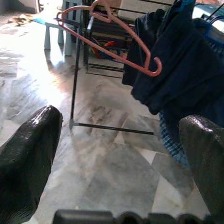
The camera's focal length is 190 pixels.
The distance from the camera to point [86, 203] is 804 mm.
Out of point [127, 206] and point [162, 60], closest to the camera is point [162, 60].
Depth-wise, of point [128, 138] and point [73, 190], the nearer is point [73, 190].
Between point [123, 196] and point [86, 203], the distance is 169 mm.
Point [73, 190] lies at a distance from point [127, 206] of about 244 mm.
The z-distance from the camera to point [123, 196] is 853 mm.
The distance from the camera to point [79, 170] is 916 mm.
The actual distance between point [162, 60] and point [79, 170] is close to 673 mm.
